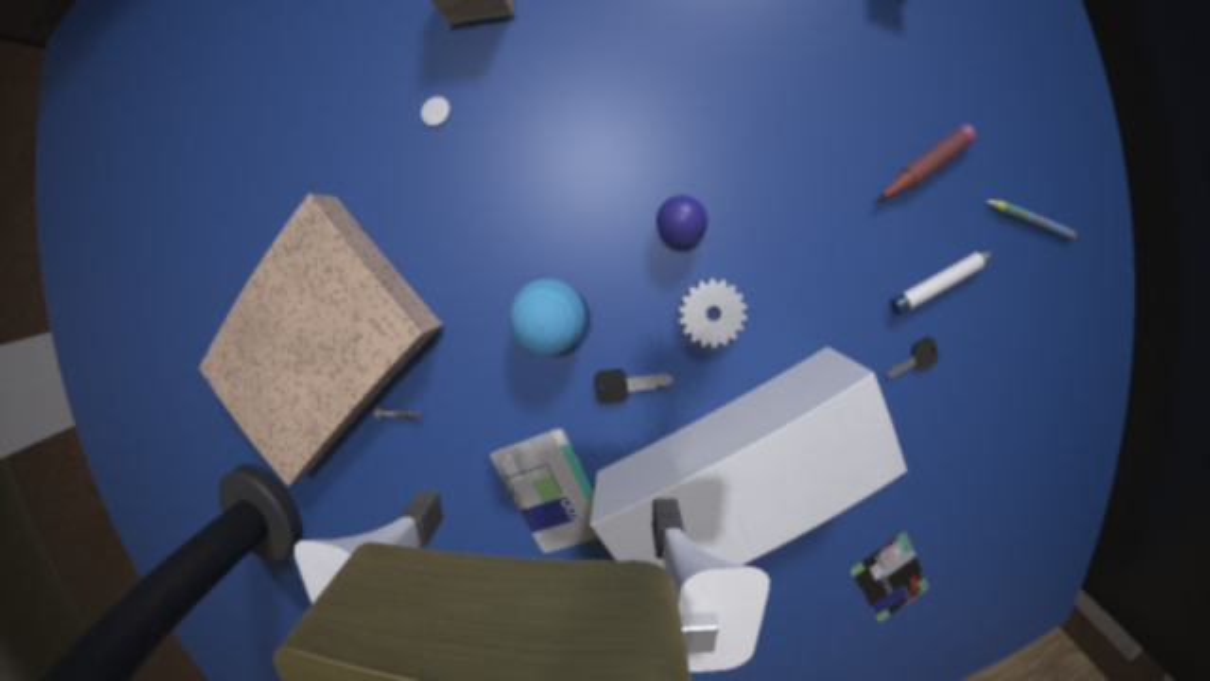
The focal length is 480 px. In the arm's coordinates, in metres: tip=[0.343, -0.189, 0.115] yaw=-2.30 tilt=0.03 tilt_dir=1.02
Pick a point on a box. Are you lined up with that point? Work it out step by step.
Box: pixel (757, 466)
Spot straight below the gripper: (578, 403)
Error right in the image ≈ 0.098 m
Error up in the image ≈ -0.012 m
Image right, in the arm's axes = (cos(yaw), sin(yaw)) = (cos(-2.30), sin(-2.30)) = (-0.666, -0.746)
Image up, in the arm's axes = (-sin(yaw), cos(yaw)) = (0.746, -0.666)
Move = error right * image right + error up * image up = 0.098 * (-0.666, -0.746) + (-0.012) * (0.746, -0.666) = (-0.074, -0.065) m
Target = tip + move = (0.343, -0.189) + (-0.074, -0.065) = (0.269, -0.254) m
Length of the move = sqrt((-0.074)^2 + (-0.065)^2) = 0.098 m
Lined up (within 0.02 m)? 0.098 >= 0.02, so no
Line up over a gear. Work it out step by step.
Gear: pixel (725, 316)
Spot straight below the gripper: (578, 403)
Error right in the image ≈ 0.087 m
Error up in the image ≈ 0.057 m
Image right, in the arm's axes = (cos(yaw), sin(yaw)) = (cos(-2.30), sin(-2.30)) = (-0.666, -0.746)
Image up, in the arm's axes = (-sin(yaw), cos(yaw)) = (0.746, -0.666)
Move = error right * image right + error up * image up = 0.087 * (-0.666, -0.746) + 0.057 * (0.746, -0.666) = (-0.015, -0.103) m
Target = tip + move = (0.343, -0.189) + (-0.015, -0.103) = (0.328, -0.292) m
Length of the move = sqrt((-0.015)^2 + (-0.103)^2) = 0.104 m
Lined up before the move (within 0.02 m)? 0.104 >= 0.02, so no
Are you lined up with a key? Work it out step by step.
Key: pixel (624, 384)
Spot straight below the gripper: (578, 403)
Error right in the image ≈ 0.029 m
Error up in the image ≈ 0.014 m
Image right, in the arm's axes = (cos(yaw), sin(yaw)) = (cos(-2.30), sin(-2.30)) = (-0.666, -0.746)
Image up, in the arm's axes = (-sin(yaw), cos(yaw)) = (0.746, -0.666)
Move = error right * image right + error up * image up = 0.029 * (-0.666, -0.746) + 0.014 * (0.746, -0.666) = (-0.009, -0.031) m
Target = tip + move = (0.343, -0.189) + (-0.009, -0.031) = (0.334, -0.220) m
Length of the move = sqrt((-0.009)^2 + (-0.031)^2) = 0.032 m
Lined up (within 0.02 m)? 0.032 >= 0.02, so no
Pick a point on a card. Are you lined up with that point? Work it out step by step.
Card: pixel (549, 488)
Spot straight below the gripper: (578, 403)
Error right in the image ≈ -0.020 m
Error up in the image ≈ -0.061 m
Image right, in the arm's axes = (cos(yaw), sin(yaw)) = (cos(-2.30), sin(-2.30)) = (-0.666, -0.746)
Image up, in the arm's axes = (-sin(yaw), cos(yaw)) = (0.746, -0.666)
Move = error right * image right + error up * image up = -0.020 * (-0.666, -0.746) + (-0.061) * (0.746, -0.666) = (-0.032, 0.056) m
Target = tip + move = (0.343, -0.189) + (-0.032, 0.056) = (0.311, -0.133) m
Length of the move = sqrt((-0.032)^2 + 0.056^2) = 0.064 m
Lined up (within 0.02 m)? 0.064 >= 0.02, so no
